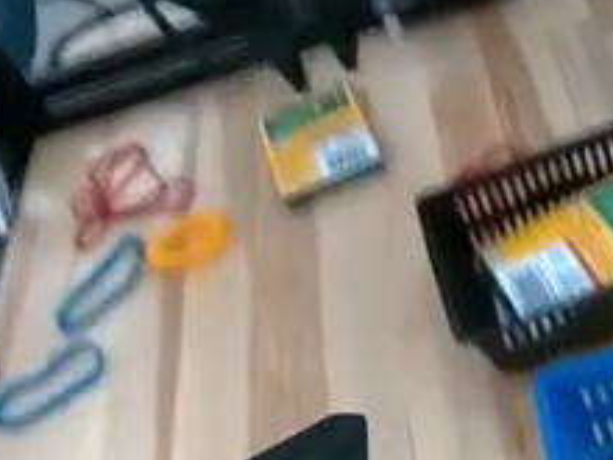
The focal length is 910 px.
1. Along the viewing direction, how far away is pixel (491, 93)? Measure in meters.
The camera is 0.627 m from pixel (491, 93).
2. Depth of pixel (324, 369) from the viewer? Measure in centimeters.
About 51.1 cm.
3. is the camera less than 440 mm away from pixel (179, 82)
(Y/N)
N
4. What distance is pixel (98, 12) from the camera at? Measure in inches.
Somewhere near 35.1 in.
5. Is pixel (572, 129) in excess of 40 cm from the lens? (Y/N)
Y
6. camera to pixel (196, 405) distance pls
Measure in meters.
Looks like 0.530 m.
